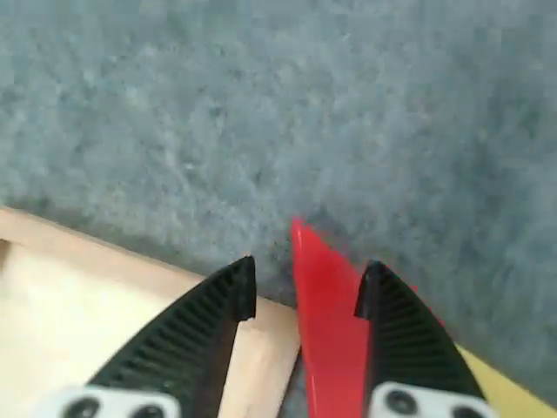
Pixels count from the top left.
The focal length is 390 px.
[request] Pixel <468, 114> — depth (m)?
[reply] 0.159 m.
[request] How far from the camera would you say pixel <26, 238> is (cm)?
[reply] 14.1 cm.
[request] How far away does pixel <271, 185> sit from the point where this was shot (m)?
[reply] 0.154 m.
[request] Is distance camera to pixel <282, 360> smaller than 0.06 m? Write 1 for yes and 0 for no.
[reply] 0
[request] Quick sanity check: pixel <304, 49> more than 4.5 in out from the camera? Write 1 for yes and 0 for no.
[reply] 1
